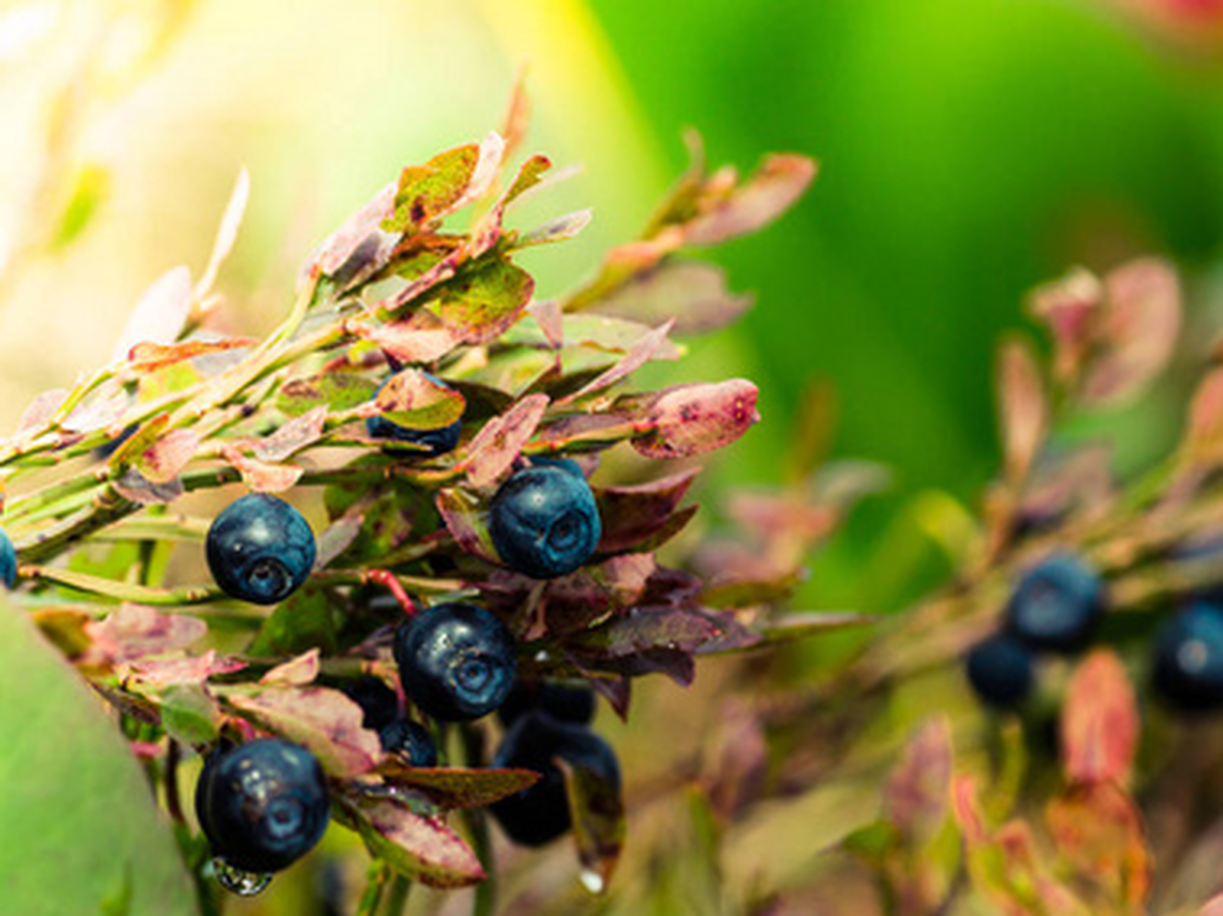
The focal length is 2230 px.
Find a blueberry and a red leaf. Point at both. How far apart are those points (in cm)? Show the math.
Blueberry: pixel (263, 804), depth ~ 13.5 cm
Red leaf: pixel (315, 726), depth ~ 13.9 cm
Difference across the image ~ 0.5 cm
Depth difference = 13.9 - 13.5 = 0.4 cm
Straight-line distance = sqrt(difference across the image**2 + depth difference**2) = sqrt(0.5**2 + 0.4**2) = 0.6 cm
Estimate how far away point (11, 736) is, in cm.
13.6
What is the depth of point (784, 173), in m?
0.18
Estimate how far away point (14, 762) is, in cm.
13.6
